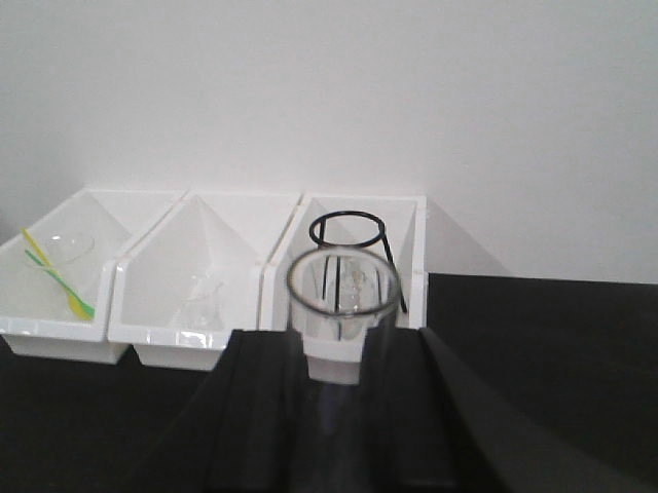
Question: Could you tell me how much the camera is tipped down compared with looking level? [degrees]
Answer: Around 30°

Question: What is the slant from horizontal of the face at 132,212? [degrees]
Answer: Around 82°

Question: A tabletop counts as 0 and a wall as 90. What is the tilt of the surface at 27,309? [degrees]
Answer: Around 72°

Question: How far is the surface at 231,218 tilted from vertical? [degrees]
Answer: Around 5°

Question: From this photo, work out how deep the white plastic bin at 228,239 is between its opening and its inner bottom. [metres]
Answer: Around 0.111 m

